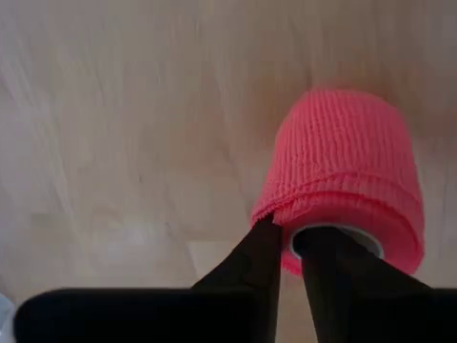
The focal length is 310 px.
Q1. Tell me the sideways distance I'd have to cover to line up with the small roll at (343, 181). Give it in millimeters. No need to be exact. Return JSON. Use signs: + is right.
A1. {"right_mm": 13}

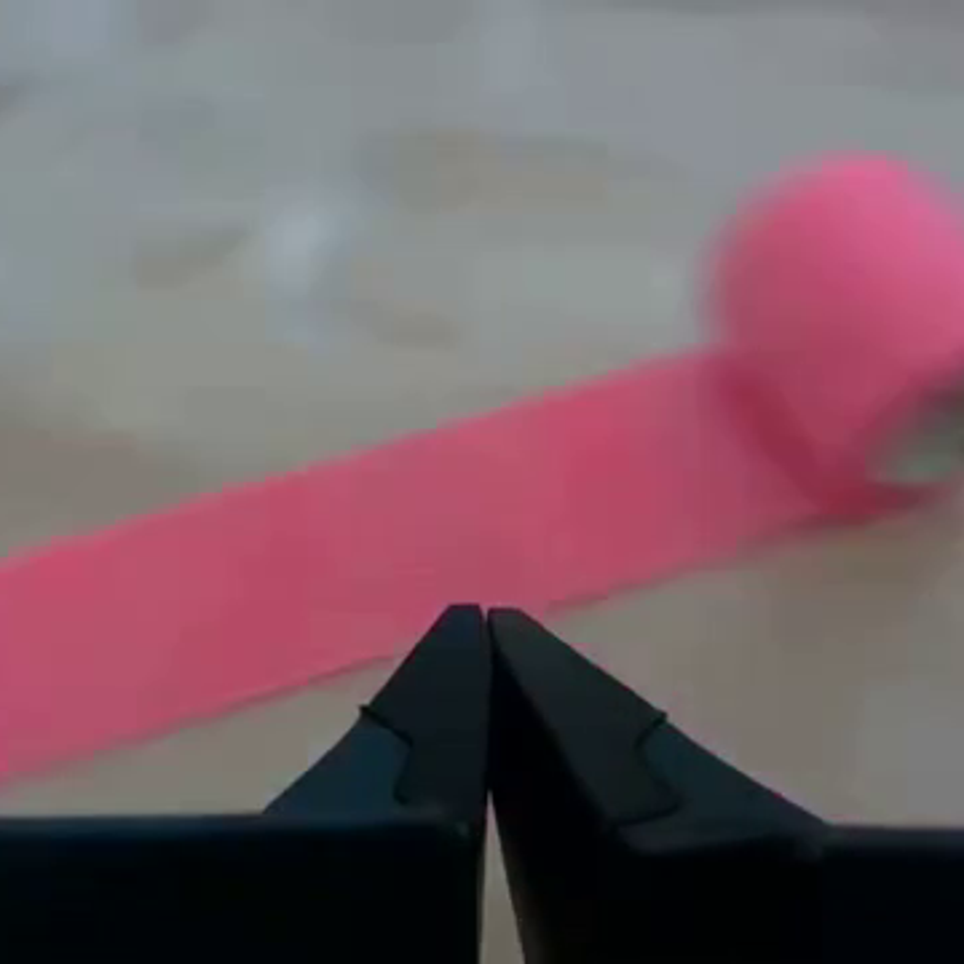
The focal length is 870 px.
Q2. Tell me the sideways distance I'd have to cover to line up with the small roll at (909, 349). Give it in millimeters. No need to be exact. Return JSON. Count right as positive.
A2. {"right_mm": 72}

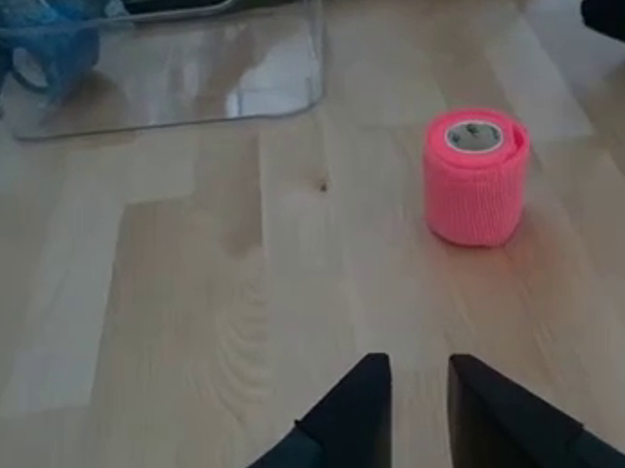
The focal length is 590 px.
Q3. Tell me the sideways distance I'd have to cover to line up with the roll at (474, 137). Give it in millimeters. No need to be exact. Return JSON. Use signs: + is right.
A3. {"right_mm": 46}

